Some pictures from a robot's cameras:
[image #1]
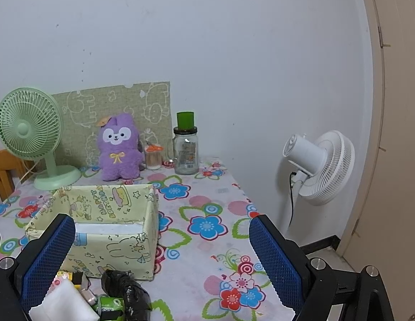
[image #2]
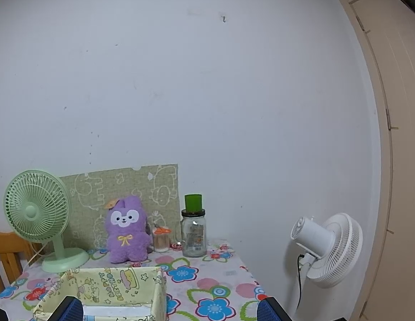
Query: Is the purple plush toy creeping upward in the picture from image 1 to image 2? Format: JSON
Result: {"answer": "no"}
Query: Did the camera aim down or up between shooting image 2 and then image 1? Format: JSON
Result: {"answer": "down"}
